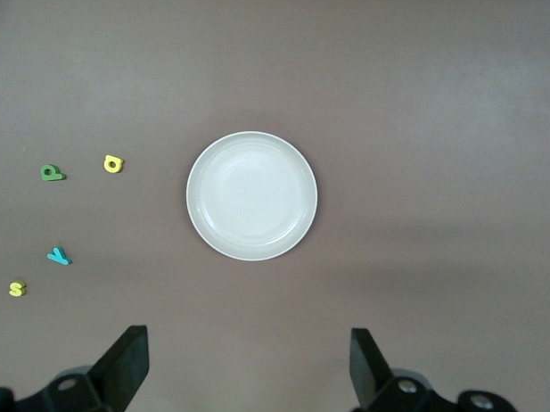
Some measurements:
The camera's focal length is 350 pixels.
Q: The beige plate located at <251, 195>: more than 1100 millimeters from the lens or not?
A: no
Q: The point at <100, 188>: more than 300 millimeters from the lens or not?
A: yes
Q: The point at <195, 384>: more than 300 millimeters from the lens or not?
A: yes
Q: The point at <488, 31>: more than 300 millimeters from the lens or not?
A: yes
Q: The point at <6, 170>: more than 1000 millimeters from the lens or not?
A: no
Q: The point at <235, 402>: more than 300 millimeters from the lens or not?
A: yes
